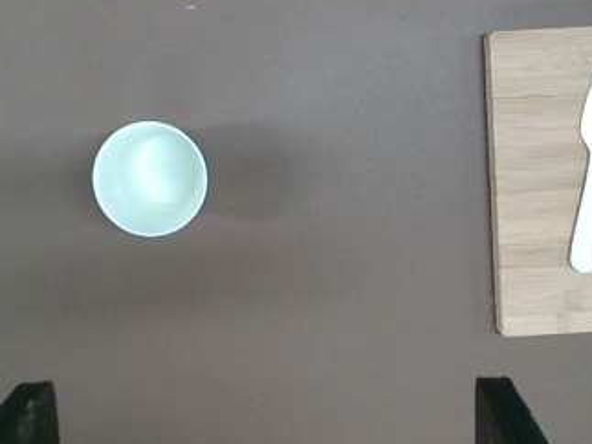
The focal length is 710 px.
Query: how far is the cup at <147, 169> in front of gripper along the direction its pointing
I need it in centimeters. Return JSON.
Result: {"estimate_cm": 38.7}
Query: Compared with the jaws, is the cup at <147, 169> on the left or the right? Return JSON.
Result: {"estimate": "left"}
